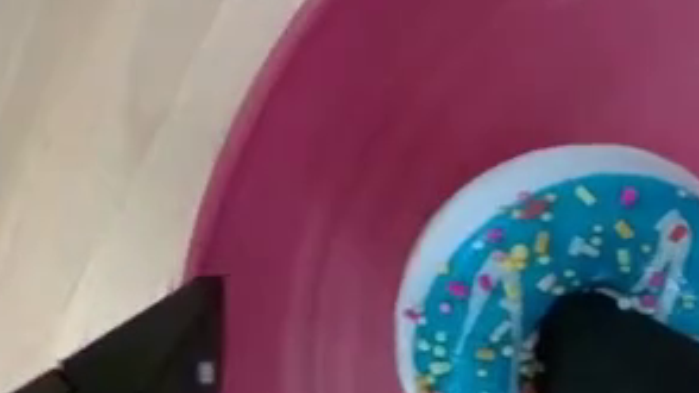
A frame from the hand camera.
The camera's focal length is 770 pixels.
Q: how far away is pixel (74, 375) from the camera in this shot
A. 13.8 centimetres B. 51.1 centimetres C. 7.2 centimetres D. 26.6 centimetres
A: C
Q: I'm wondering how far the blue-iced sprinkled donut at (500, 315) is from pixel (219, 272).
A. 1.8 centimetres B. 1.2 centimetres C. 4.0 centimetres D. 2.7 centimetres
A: C
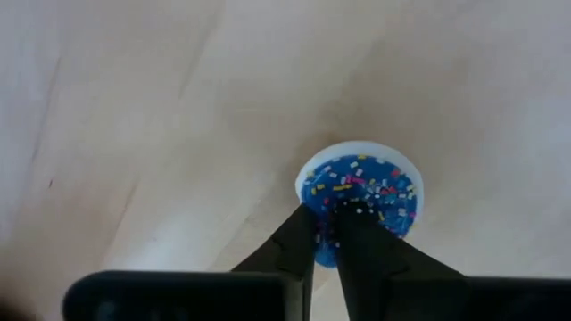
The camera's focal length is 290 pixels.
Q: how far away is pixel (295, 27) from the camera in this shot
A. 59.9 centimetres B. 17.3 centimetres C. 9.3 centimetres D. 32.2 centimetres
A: C
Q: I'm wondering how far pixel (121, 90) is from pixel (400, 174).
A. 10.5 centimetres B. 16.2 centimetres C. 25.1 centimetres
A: A
